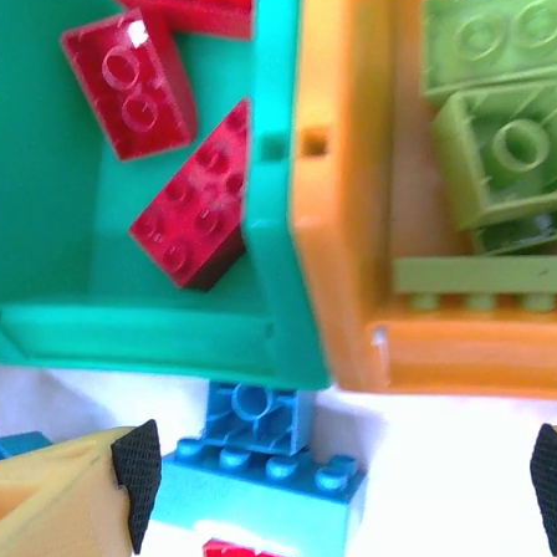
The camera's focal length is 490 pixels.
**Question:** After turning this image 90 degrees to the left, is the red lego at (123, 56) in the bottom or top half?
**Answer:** Bottom

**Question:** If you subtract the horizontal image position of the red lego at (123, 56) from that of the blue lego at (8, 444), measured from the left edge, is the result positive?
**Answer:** No

